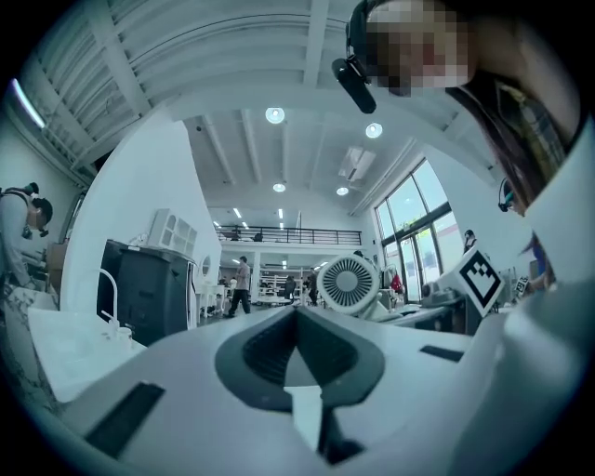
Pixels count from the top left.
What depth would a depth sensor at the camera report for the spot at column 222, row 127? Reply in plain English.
The spot at column 222, row 127 lies at roughly 4.06 meters from the camera.
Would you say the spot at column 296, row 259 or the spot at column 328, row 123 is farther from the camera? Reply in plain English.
Ranking the spot at column 296, row 259 and the spot at column 328, row 123 by depth, the farther comes out as the spot at column 296, row 259.
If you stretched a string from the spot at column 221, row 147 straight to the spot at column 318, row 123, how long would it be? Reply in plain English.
Measured point to point, the spot at column 221, row 147 and the spot at column 318, row 123 are 3.92 meters apart.
